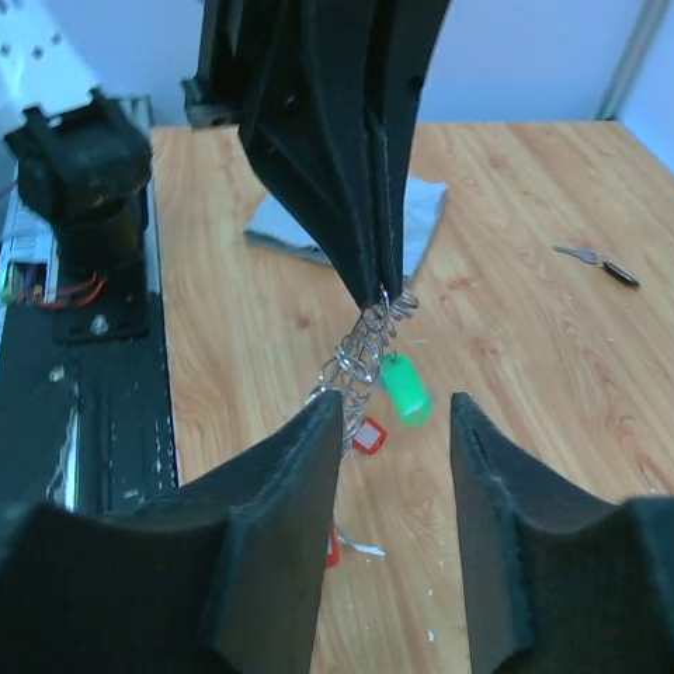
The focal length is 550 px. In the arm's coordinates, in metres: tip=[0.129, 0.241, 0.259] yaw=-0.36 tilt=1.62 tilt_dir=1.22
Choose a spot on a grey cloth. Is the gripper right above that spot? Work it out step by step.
Grey cloth: pixel (271, 228)
Where the gripper would land: (329, 642)
Gap right in the image ~ -0.100 m
Gap up in the image ~ 0.361 m
Image right, in the arm's axes = (cos(yaw), sin(yaw)) = (cos(-0.36), sin(-0.36)) = (0.936, -0.352)
Image up, in the arm's axes = (-sin(yaw), cos(yaw)) = (0.352, 0.936)
Move = gap right * image right + gap up * image up = -0.100 * (0.936, -0.352) + 0.361 * (0.352, 0.936) = (0.033, 0.373) m
New position = tip + move = (0.129, 0.241) + (0.033, 0.373) = (0.162, 0.614) m
Distance to move = sqrt(0.033**2 + 0.373**2) = 0.374 m
Lined up (within 0.02 m)? 0.374 >= 0.02, so no
